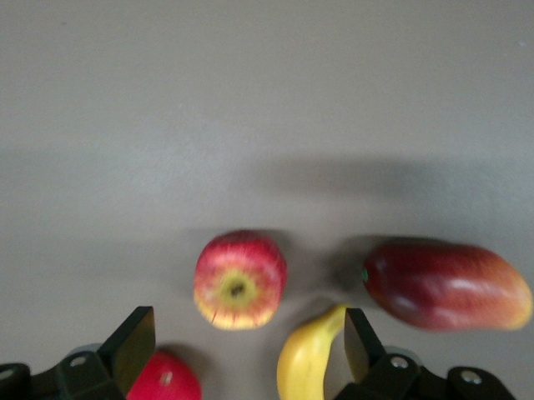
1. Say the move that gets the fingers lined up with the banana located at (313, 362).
right 0.045 meters, then down 0.071 meters
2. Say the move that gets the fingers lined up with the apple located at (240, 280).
left 0.009 meters, then up 0.005 meters
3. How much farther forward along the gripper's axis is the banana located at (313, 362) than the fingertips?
~0.084 meters
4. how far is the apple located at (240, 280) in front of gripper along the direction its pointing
~0.056 meters
